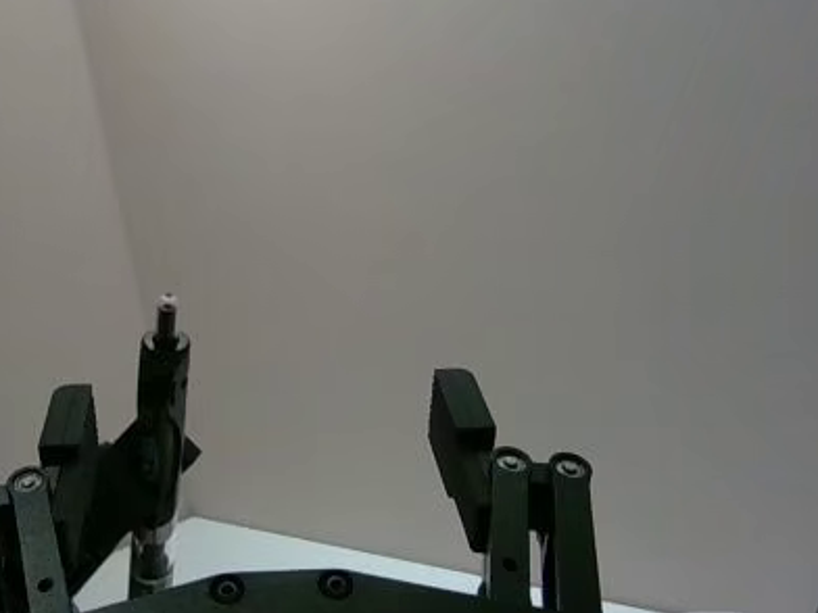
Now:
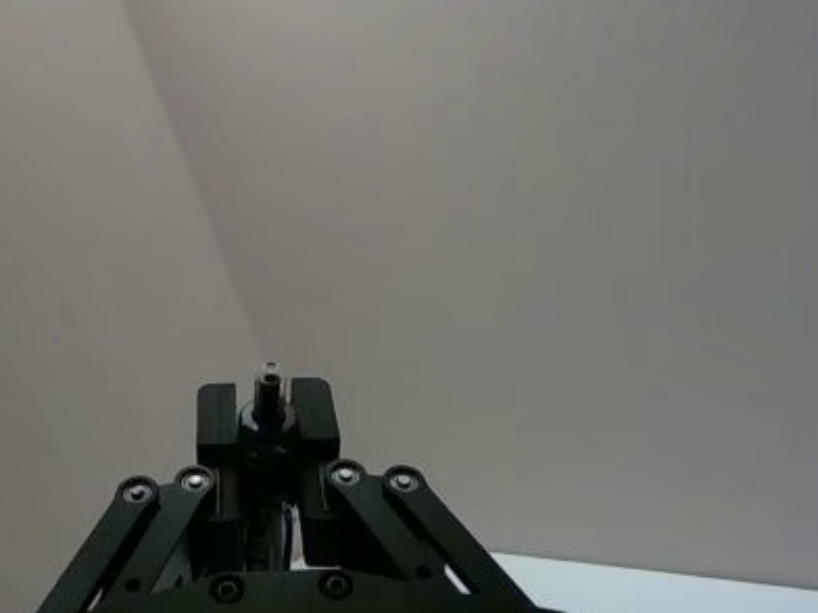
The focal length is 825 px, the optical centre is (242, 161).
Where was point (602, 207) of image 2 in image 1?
[486, 241]
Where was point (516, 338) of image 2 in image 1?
[392, 350]
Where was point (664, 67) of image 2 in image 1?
[560, 125]
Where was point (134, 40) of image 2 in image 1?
[75, 13]
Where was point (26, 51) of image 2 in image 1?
out of view
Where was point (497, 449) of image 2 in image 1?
[358, 450]
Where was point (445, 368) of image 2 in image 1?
[323, 369]
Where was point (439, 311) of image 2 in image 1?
[325, 316]
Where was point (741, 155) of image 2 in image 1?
[611, 213]
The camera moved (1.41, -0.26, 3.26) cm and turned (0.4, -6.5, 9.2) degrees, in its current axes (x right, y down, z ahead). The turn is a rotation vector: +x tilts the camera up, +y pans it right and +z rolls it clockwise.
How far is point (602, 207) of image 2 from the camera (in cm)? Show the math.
In image 1: (486, 241)
Lens distortion: small
Without the rotation = (486, 241) rotated by (-0.4, 6.5, -9.2) degrees = (602, 201)
Shift in y = 201 − 207 = -6 px, too small to triangulate
Estimated depth ≈ 56.2 cm
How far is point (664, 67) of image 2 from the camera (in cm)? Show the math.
In image 1: (560, 125)
Lens distortion: small
Without the rotation = (560, 125) rotated by (-0.4, 6.5, -9.2) degrees = (662, 68)
Shift in x = 662 − 664 = -2 px, too small to triangulate
Estimated depth ≈ 50.0 cm
